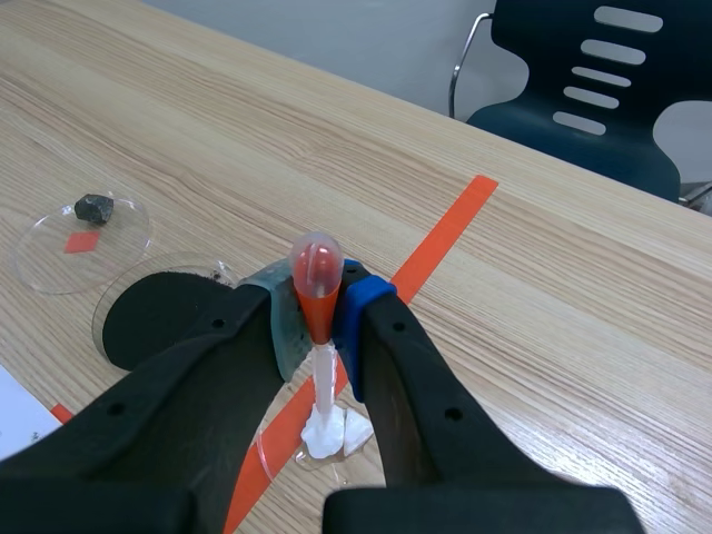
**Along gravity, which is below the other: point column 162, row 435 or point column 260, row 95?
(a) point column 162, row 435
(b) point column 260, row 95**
b

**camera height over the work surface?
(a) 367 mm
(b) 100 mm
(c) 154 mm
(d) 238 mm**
d

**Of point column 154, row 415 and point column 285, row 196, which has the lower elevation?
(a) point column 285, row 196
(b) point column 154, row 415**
a

